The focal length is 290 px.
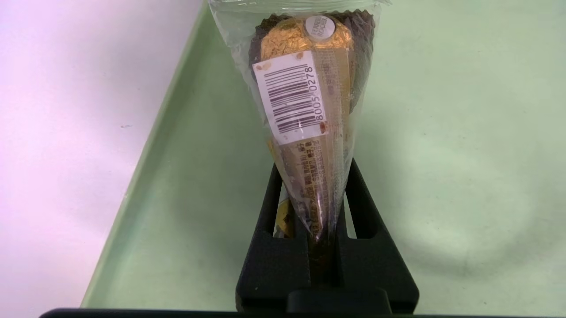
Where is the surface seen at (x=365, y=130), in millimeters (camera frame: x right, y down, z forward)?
(38, -14, 135)

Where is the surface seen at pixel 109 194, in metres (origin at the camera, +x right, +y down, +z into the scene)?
(-0.091, 0.017, 0.148)

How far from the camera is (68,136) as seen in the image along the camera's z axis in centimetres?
14.8

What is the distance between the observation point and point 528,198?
0.13m

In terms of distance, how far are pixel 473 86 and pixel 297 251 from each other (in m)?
0.12

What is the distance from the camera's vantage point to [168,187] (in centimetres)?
14.3

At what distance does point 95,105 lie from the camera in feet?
0.48

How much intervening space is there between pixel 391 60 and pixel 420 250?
0.295 feet

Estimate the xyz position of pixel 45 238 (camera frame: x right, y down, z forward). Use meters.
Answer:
(-0.128, 0.042, 0.151)

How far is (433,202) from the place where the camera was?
134 millimetres

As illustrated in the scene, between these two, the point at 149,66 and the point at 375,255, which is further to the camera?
the point at 149,66

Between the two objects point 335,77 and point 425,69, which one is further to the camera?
point 425,69

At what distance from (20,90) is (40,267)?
0.10 m

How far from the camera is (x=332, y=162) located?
0.07 meters

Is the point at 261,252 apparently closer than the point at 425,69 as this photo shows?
Yes

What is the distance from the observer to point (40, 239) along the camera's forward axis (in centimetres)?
15.1

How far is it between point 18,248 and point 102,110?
89mm

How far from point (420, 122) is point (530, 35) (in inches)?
2.42

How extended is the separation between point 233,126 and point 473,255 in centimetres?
12.9

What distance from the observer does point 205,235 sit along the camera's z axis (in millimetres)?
142

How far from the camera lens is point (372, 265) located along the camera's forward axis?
6.7 centimetres
